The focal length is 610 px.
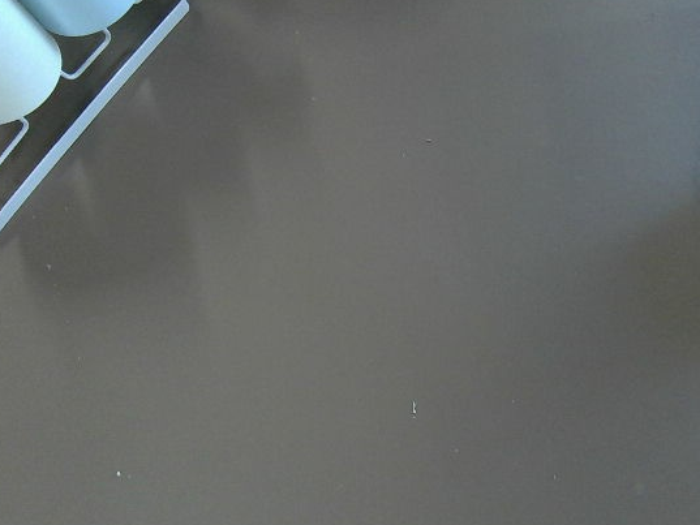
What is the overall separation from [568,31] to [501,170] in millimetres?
118

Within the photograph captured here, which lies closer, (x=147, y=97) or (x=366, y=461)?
(x=366, y=461)

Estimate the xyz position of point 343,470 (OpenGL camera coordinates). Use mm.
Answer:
(-4, -143, -417)

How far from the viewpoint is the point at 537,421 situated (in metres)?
0.416

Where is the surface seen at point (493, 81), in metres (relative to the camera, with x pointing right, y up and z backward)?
(0.105, 0.133, -0.440)

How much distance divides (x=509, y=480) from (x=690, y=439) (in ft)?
0.427

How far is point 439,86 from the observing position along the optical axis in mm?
441

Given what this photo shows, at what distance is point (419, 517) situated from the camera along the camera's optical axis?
16.23 inches

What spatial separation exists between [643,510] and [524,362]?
0.419ft

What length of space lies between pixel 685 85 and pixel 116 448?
48.2 cm

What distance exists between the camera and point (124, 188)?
439mm

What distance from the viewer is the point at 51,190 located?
0.440 meters

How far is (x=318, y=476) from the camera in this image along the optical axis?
417 millimetres

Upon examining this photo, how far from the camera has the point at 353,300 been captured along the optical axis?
42.8 centimetres

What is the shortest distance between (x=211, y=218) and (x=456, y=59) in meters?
0.213

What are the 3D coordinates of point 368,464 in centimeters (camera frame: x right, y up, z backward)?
(1.3, -13.8, -41.7)

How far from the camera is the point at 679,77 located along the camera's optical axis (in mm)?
437

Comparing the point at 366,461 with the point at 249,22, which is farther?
the point at 249,22

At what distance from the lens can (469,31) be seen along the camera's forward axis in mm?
444

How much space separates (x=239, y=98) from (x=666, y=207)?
1.049 ft
